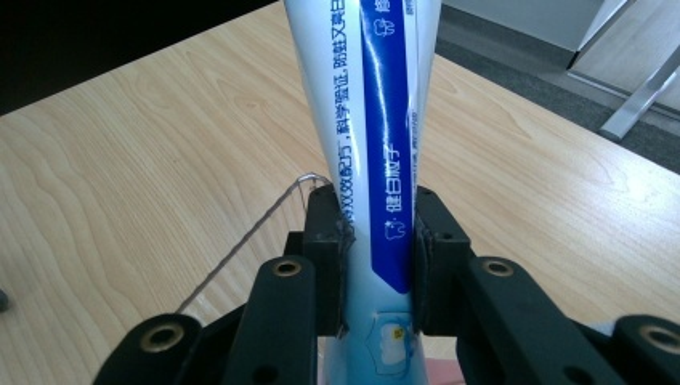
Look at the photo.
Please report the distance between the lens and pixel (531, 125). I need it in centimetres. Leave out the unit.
31.8
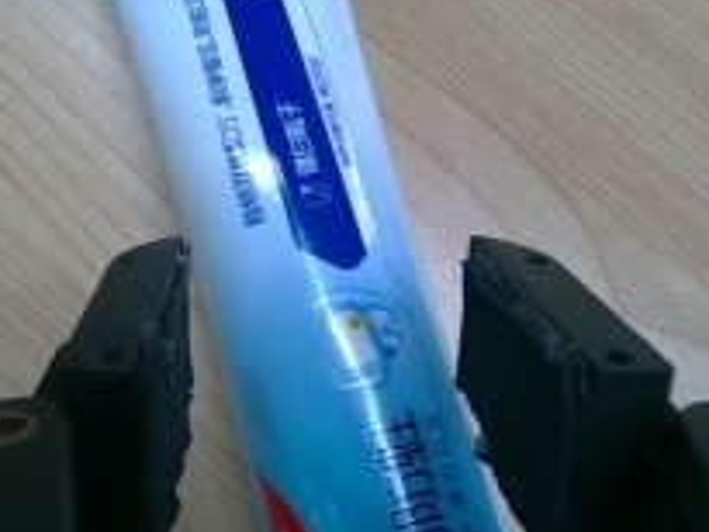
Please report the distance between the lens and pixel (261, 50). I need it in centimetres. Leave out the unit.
14.4
